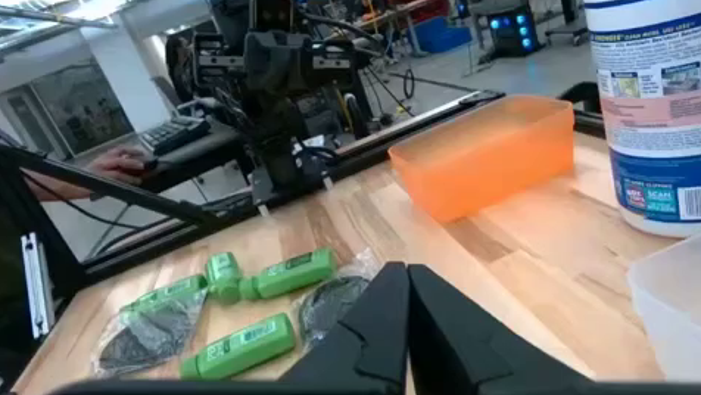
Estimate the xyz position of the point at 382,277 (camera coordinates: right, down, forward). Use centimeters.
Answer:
(0.6, 1.6, 9.3)

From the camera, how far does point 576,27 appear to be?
13.072 ft

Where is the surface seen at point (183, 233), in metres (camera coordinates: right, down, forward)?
(-0.258, 0.056, 0.744)

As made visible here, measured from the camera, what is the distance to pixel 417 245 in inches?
19.23

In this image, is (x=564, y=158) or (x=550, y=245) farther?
(x=564, y=158)

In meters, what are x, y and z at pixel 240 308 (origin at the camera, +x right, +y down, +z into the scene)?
(-0.115, 0.117, 0.504)

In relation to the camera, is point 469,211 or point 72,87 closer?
point 469,211

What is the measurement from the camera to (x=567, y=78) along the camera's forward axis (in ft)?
10.14

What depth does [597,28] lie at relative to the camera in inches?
12.93

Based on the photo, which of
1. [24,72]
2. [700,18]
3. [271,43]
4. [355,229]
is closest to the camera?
[700,18]

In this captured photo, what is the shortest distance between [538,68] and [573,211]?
11.368 ft

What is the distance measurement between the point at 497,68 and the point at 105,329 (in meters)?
3.94

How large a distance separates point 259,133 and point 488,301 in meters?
0.44

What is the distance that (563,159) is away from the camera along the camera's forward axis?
489 mm

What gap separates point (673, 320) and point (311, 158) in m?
0.63

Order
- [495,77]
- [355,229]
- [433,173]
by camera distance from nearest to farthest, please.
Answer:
1. [433,173]
2. [355,229]
3. [495,77]

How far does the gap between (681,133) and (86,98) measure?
514.8 cm

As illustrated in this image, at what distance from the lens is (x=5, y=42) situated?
426.2 cm

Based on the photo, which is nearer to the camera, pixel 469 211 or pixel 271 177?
pixel 469 211

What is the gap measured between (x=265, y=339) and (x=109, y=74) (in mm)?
4930

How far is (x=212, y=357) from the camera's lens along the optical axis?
1.296ft

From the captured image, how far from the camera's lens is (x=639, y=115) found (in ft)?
1.08

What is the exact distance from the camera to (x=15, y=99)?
4.38m
